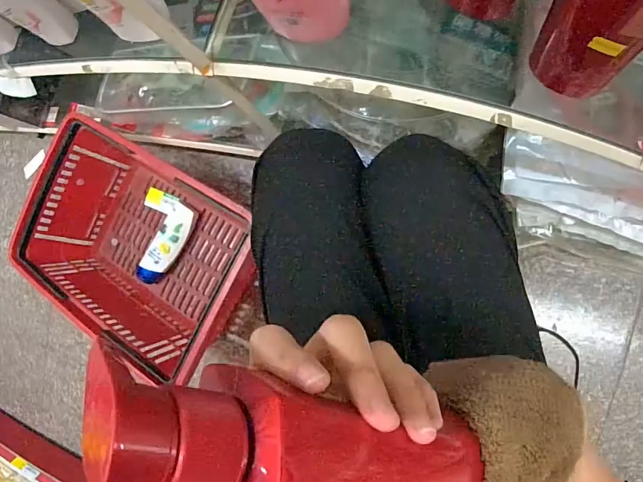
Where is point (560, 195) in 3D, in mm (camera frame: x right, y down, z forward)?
(282, -60, 487)

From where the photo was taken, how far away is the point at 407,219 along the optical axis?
1.362ft

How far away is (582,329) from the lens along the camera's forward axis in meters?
0.703

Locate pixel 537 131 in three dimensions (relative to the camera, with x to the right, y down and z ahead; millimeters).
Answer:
(169, -91, 326)

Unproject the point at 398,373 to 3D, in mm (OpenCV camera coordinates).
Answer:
(31, 54, 177)

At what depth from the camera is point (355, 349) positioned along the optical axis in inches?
6.67

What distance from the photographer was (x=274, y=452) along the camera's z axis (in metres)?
0.119

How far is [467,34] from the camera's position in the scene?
0.562m

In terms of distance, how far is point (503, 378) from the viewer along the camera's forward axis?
0.232 m

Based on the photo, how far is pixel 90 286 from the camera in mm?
802

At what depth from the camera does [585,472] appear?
208 mm

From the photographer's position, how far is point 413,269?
0.413 metres

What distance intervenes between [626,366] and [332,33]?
2.480ft
